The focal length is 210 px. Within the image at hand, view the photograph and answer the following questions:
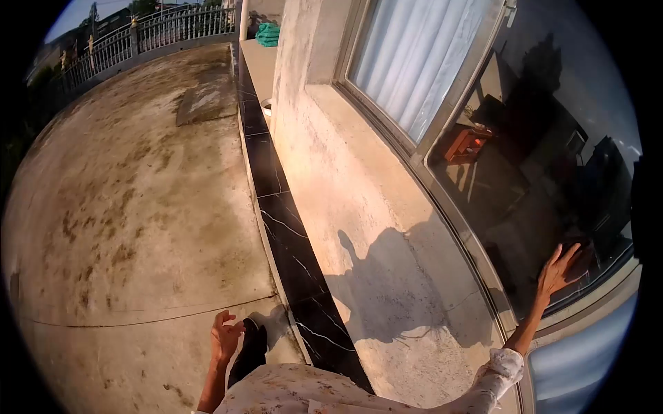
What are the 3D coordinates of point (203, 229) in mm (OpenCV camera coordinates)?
(-934, 157, 1485)

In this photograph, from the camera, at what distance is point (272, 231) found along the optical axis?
1.399 meters

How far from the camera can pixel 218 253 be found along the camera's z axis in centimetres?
139.6

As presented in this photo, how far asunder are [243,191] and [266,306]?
0.983 m

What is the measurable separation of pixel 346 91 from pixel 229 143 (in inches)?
63.00

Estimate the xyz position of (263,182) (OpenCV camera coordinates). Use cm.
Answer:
(-47.7, -22.3, 168.8)

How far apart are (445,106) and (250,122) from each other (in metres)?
2.026

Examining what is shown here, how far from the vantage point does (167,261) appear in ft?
4.114

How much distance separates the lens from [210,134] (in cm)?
215.6

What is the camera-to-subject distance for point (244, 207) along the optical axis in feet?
5.505

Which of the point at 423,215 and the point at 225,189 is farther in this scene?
the point at 225,189

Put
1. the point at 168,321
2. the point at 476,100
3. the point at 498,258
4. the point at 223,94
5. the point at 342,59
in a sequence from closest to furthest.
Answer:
the point at 342,59
the point at 168,321
the point at 498,258
the point at 476,100
the point at 223,94

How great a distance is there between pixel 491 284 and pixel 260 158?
1.908m

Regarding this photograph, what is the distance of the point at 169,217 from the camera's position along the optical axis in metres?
1.490

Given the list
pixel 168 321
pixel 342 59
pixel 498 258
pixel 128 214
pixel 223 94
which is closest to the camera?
pixel 342 59

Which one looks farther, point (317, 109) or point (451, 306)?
point (317, 109)

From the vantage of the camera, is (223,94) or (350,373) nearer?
(350,373)

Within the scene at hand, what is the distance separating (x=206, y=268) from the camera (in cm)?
132.3

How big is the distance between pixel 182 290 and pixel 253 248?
2.064 feet

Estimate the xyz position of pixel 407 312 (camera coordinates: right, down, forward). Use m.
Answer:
(0.270, 0.324, 0.582)

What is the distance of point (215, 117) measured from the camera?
91.00 inches

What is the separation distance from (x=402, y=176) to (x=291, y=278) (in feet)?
2.965

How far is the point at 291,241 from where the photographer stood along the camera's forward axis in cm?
139.3
